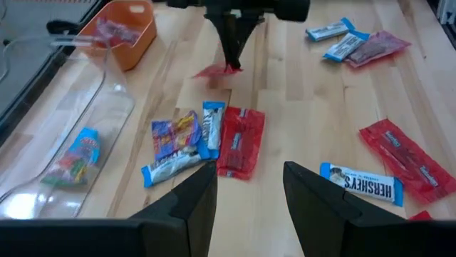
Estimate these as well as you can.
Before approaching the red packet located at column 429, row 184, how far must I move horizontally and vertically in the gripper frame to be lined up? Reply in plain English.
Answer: To line the gripper up with the red packet located at column 429, row 184 in its own frame, it should move 22.0 centimetres to the right and 9.3 centimetres down.
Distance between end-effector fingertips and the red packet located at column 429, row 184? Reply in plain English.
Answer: From the end effector fingertips to the red packet located at column 429, row 184 it is 27.2 centimetres.
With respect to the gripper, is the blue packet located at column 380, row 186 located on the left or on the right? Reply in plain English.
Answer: Relative to the gripper, the blue packet located at column 380, row 186 is on the right.
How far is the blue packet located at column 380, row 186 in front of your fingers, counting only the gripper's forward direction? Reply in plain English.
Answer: To be level with the blue packet located at column 380, row 186, the gripper must still advance 13.1 centimetres.
